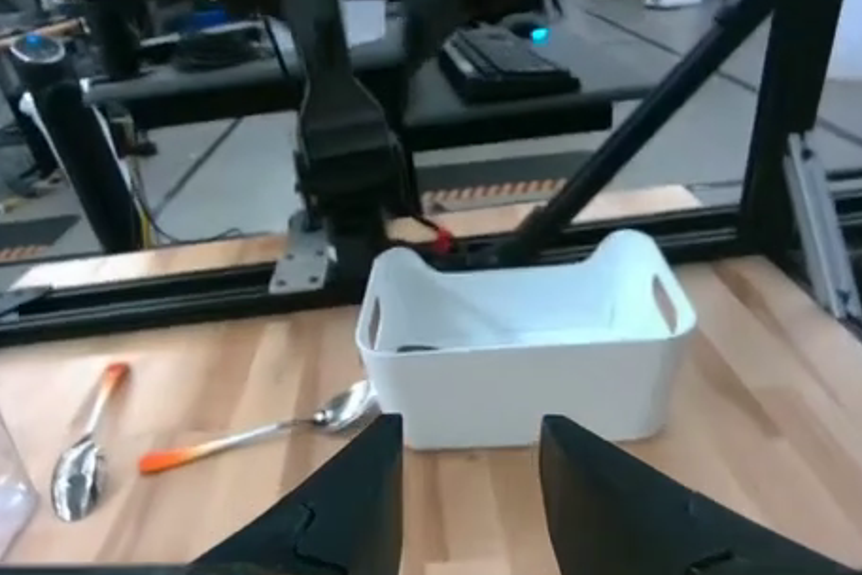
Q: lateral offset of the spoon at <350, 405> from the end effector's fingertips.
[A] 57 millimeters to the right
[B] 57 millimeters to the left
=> [B]
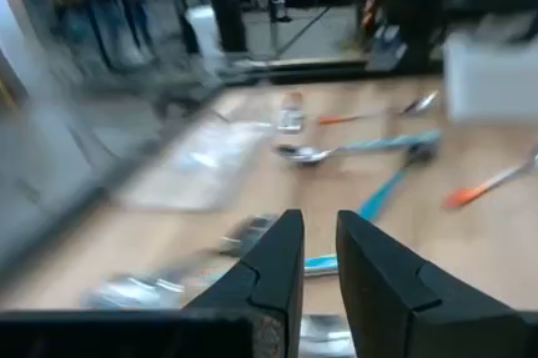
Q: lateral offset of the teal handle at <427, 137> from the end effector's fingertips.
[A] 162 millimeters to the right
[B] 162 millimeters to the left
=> [A]
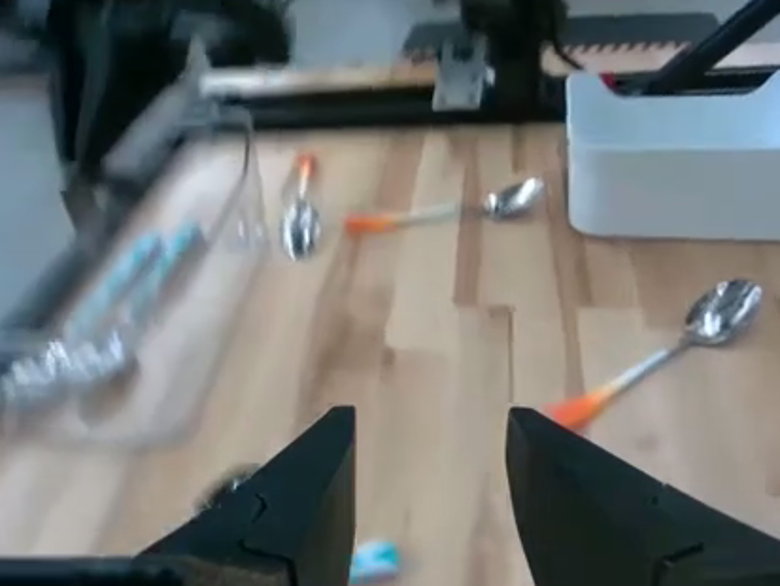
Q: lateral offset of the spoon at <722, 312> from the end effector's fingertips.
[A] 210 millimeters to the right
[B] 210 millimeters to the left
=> [A]
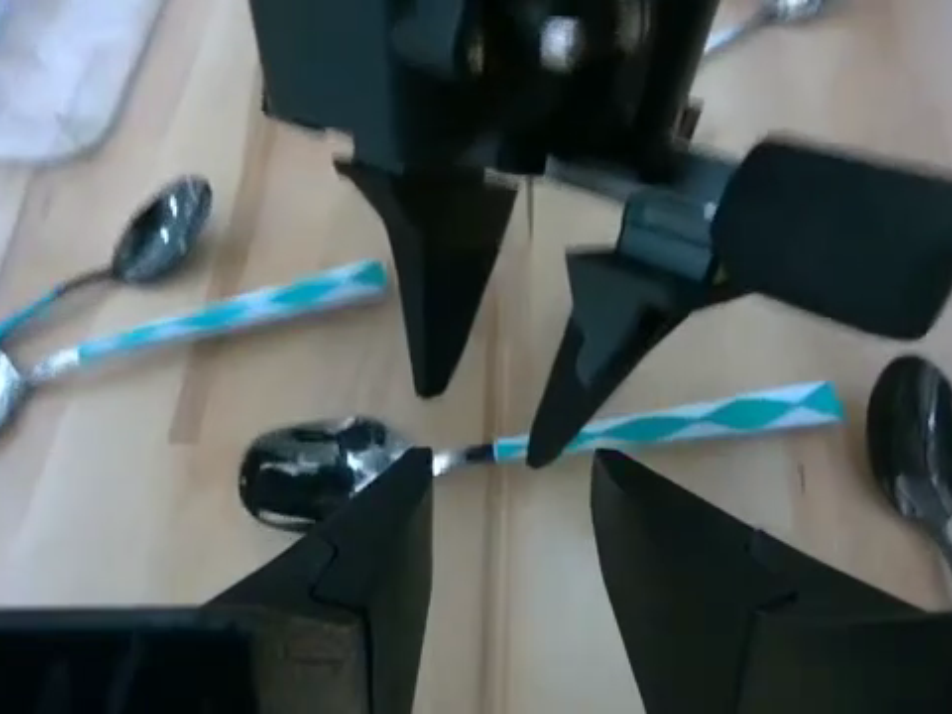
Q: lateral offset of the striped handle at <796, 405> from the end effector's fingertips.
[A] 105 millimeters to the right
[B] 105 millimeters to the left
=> [A]
